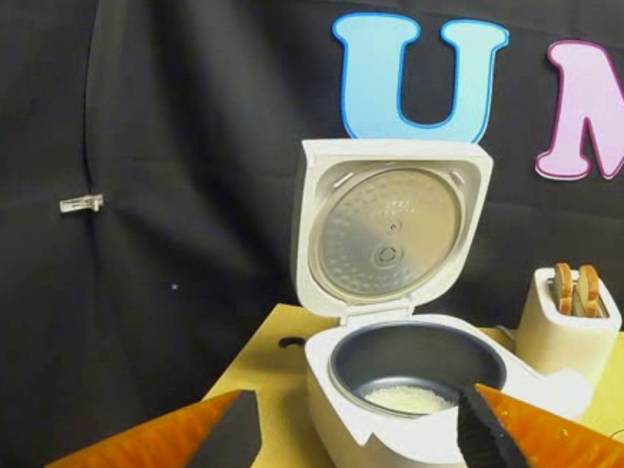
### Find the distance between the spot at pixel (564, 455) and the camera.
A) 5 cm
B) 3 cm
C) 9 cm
C

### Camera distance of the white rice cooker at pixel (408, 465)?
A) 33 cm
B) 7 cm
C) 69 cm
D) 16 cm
A

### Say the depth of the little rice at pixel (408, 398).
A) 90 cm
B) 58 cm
B

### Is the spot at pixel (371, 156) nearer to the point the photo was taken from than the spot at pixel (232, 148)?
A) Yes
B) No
A

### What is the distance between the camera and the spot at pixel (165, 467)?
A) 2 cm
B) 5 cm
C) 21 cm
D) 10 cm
D

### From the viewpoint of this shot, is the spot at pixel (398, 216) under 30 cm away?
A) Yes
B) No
B

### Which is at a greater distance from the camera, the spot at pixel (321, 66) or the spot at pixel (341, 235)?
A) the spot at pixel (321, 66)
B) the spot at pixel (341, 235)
A

